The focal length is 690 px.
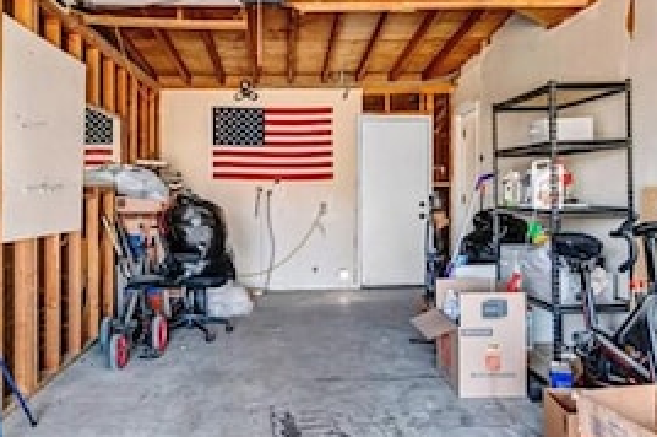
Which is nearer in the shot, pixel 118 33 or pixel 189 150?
pixel 118 33

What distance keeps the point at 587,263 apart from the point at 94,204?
11.5ft

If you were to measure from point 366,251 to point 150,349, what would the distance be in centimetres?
424

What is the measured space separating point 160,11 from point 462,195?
13.7ft

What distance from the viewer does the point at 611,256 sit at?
4.49 m

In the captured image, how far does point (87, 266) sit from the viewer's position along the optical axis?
5165 mm

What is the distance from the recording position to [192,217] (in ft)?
20.5

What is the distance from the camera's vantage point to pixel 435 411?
3701 mm

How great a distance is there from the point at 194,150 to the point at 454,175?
3.14 meters

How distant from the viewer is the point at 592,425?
7.88ft

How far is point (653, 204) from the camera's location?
12.8 feet

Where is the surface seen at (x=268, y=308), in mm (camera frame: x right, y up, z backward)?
(-656, -969, -7227)

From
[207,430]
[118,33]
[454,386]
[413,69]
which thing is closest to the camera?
[207,430]

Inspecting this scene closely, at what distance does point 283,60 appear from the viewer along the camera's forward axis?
778cm

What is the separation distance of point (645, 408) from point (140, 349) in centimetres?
348

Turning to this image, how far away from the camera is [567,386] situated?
3.53 meters

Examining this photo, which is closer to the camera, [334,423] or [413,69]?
[334,423]

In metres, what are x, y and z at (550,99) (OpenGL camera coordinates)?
(1.26, 0.66, -4.21)

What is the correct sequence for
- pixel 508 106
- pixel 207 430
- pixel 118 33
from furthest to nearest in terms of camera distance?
pixel 118 33 → pixel 508 106 → pixel 207 430

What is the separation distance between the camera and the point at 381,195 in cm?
880

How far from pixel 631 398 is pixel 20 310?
120 inches

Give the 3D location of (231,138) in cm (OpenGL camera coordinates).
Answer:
(-122, 94, -859)

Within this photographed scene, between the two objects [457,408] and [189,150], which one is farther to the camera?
[189,150]
